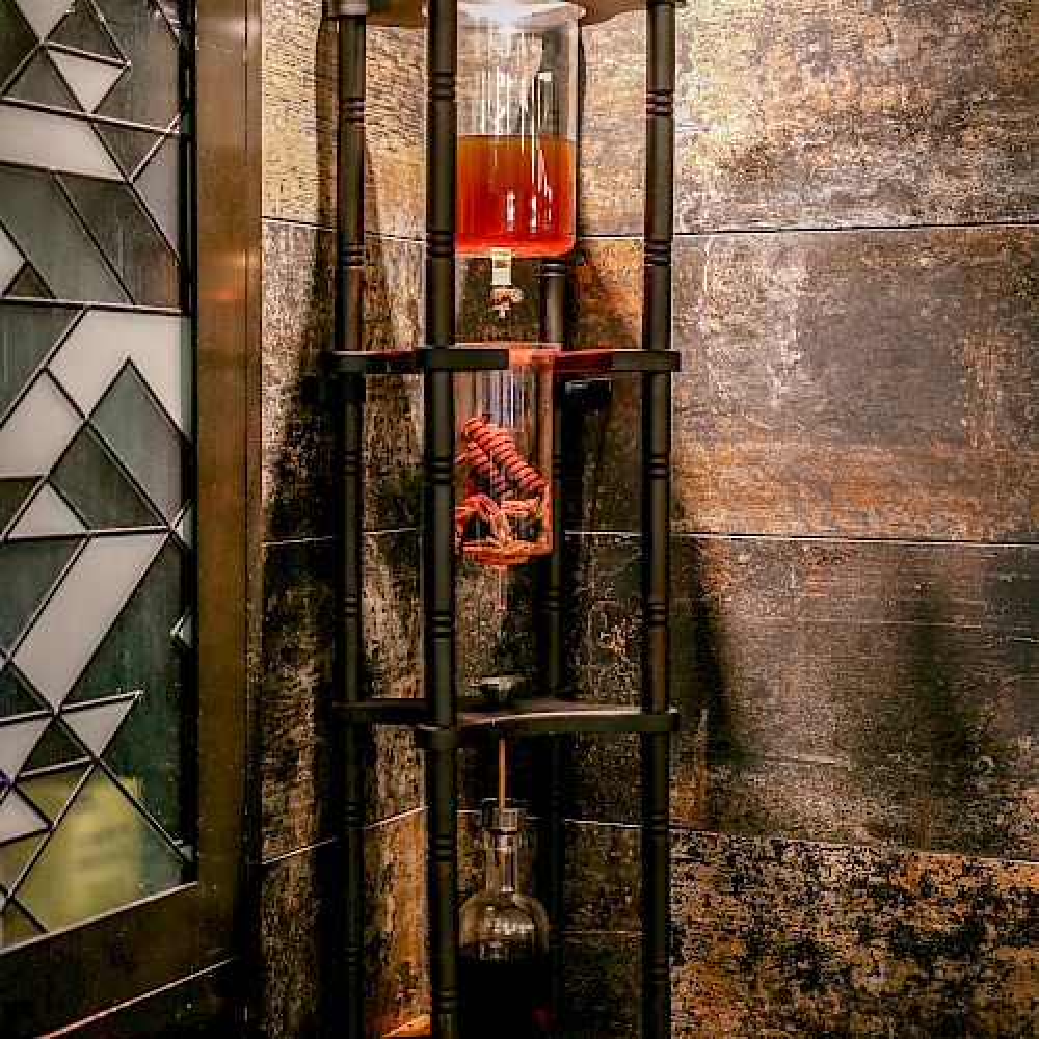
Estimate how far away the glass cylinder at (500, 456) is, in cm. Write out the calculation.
Edges: (509, 342), (502, 571)
Real size ≈ 28.0 cm
Apparent size = √((509 − 502)² + (571 − 342)²) = 229 px
Focal length ≈ 1760 px
Depth = focal length × real size / apparent size = 1760 × 28.0 / 229 = 215.2 cm
